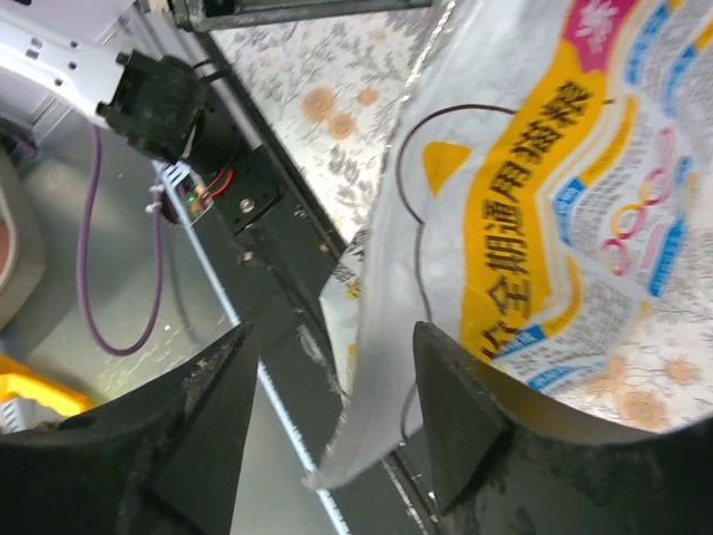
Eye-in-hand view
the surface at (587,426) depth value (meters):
0.071
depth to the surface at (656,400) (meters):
0.348
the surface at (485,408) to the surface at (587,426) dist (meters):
0.016
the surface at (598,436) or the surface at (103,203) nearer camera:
surface at (598,436)
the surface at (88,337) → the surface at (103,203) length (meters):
0.173
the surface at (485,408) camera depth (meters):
0.082
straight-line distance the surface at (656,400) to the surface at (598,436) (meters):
0.346
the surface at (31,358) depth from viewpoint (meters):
0.608
